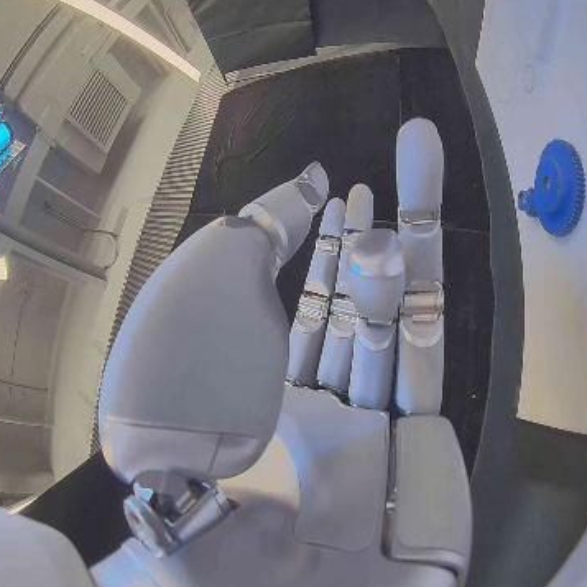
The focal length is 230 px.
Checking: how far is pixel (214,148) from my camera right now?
Around 1.058 m.
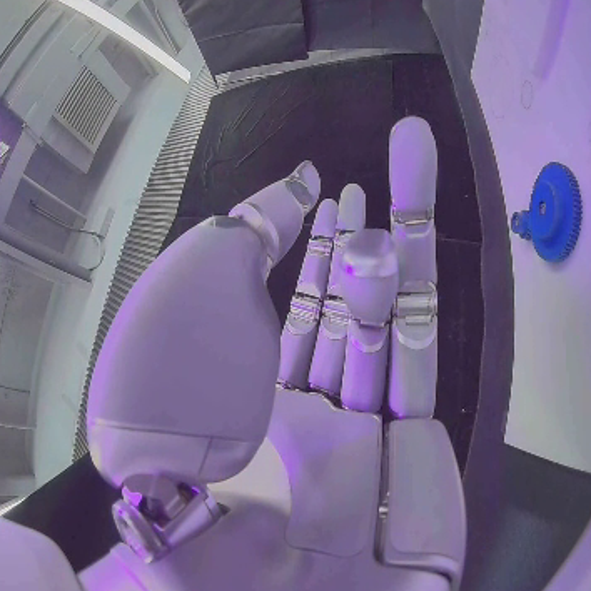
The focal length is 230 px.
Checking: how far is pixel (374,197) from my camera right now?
Around 0.763 m.
